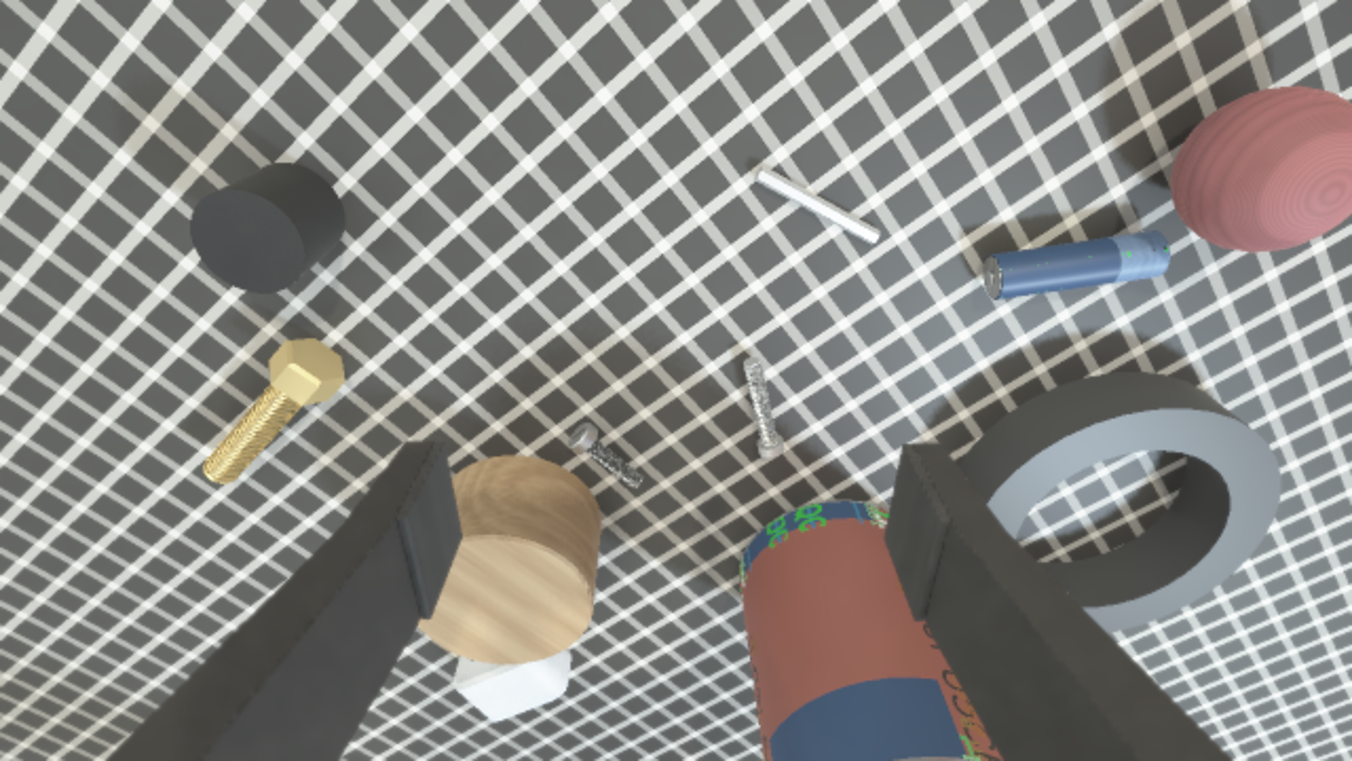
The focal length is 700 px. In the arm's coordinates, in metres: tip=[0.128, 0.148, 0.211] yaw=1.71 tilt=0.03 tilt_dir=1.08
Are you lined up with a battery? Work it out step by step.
Battery: at (1076, 265)
Going straight down, the gripper lands at: (664, 238)
Error right in the picture ≈ 0.124 m
Error up in the picture ≈ -0.003 m
Picture right, in the arm's axes = (cos(yaw), sin(yaw)) = (cos(1.71), sin(1.71)) = (-0.139, 0.990)
Picture up, in the arm's axes = (-sin(yaw), cos(yaw)) = (-0.990, -0.139)
Move = error right × picture right + error up × picture up = 0.124 × (-0.139, 0.990) + (-0.003) × (-0.990, -0.139) = (-0.014, 0.123) m
Goal = tip + move = (0.128, 0.148) + (-0.014, 0.123) = (0.114, 0.271) m
Distance to move = √((-0.014)² + 0.123²) = 0.124 m
Lined up (within 0.02 m)? 0.124 ≥ 0.02, so no
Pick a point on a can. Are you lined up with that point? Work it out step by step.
Can: at (846, 647)
Going straight down, the gripper lands at: (664, 238)
Error right in the picture ≈ 0.054 m
Error up in the picture ≈ -0.105 m
Picture right, in the arm's axes = (cos(yaw), sin(yaw)) = (cos(1.71), sin(1.71)) = (-0.139, 0.990)
Picture up, in the arm's axes = (-sin(yaw), cos(yaw)) = (-0.990, -0.139)
Move = error right × picture right + error up × picture up = 0.054 × (-0.139, 0.990) + (-0.105) × (-0.990, -0.139) = (0.096, 0.068) m
Goal = tip + move = (0.128, 0.148) + (0.096, 0.068) = (0.224, 0.216) m
Distance to move = √(0.096² + 0.068²) = 0.118 m
Lined up (within 0.02 m)? 0.118 ≥ 0.02, so no
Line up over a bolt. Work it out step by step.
Bolt: at (763, 411)
Going straight down, the gripper lands at: (664, 238)
Error right in the picture ≈ 0.034 m
Error up in the picture ≈ -0.059 m
Picture right, in the arm's axes = (cos(yaw), sin(yaw)) = (cos(1.71), sin(1.71)) = (-0.139, 0.990)
Picture up, in the arm's axes = (-sin(yaw), cos(yaw)) = (-0.990, -0.139)
Move = error right × picture right + error up × picture up = 0.034 × (-0.139, 0.990) + (-0.059) × (-0.990, -0.139) = (0.054, 0.042) m
Goal = tip + move = (0.128, 0.148) + (0.054, 0.042) = (0.182, 0.190) m
Distance to move = √(0.054² + 0.042²) = 0.068 m
Lined up before moving (within 0.02 m)? 0.068 ≥ 0.02, so no
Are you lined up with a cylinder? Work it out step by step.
Cylinder: at (518, 563)
Going straight down, the gripper lands at: (664, 238)
Error right in the picture ≈ -0.048 m
Error up in the picture ≈ -0.093 m
Picture right, in the arm's axes = (cos(yaw), sin(yaw)) = (cos(1.71), sin(1.71)) = (-0.139, 0.990)
Picture up, in the arm's axes = (-sin(yaw), cos(yaw)) = (-0.990, -0.139)
Move = error right × picture right + error up × picture up = -0.048 × (-0.139, 0.990) + (-0.093) × (-0.990, -0.139) = (0.099, -0.035) m
Goal = tip + move = (0.128, 0.148) + (0.099, -0.035) = (0.227, 0.113) m
Distance to move = √(0.099² + (-0.035)²) = 0.105 m
Lined up (within 0.02 m)? 0.105 ≥ 0.02, so no
